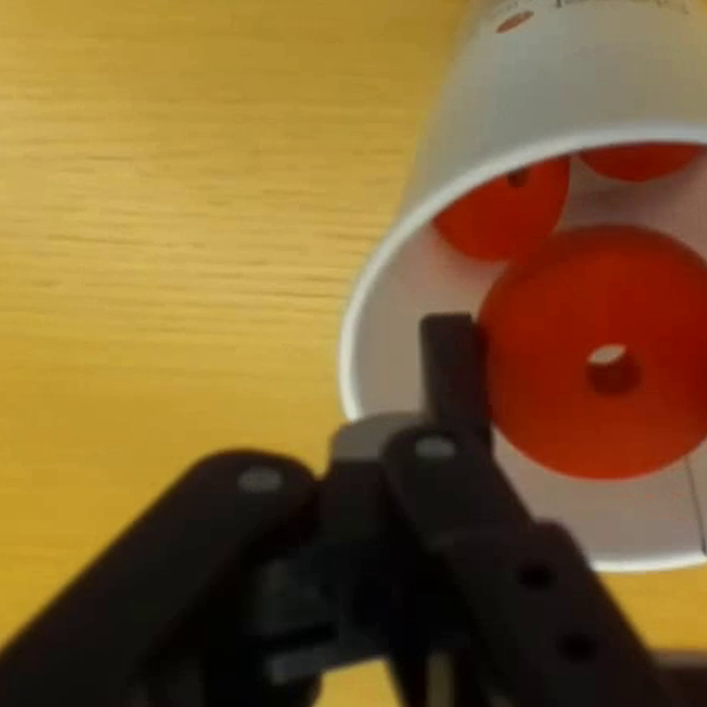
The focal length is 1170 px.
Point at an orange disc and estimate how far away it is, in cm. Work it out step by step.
Location: (615, 335)
Edge pixels: (596, 228), (631, 475)
Apparent span = √((631 − 596)² + (475 − 228)²) = 249 px
Physical span ≈ 3.6 cm
Depth = focal length × physical span ÷ apparent span = 1170 × 3.6 ÷ 249 = 16.9 cm
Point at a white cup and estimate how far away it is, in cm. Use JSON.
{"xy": [600, 63], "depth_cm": 17.8}
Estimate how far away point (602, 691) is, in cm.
8.3
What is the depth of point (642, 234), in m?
0.16
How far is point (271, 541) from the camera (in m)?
0.11
